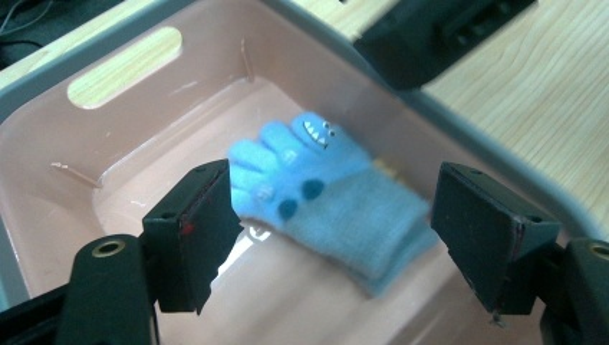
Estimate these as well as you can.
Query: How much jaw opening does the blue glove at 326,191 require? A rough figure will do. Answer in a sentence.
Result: Side to side, the width of the blue glove at 326,191 is about 7 centimetres.
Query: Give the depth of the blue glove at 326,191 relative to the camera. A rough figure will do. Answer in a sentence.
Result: The blue glove at 326,191 lies at roughly 19 centimetres from the camera.
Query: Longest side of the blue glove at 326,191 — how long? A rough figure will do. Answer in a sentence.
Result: Judging from the image, the blue glove at 326,191 is about 14 centimetres long.
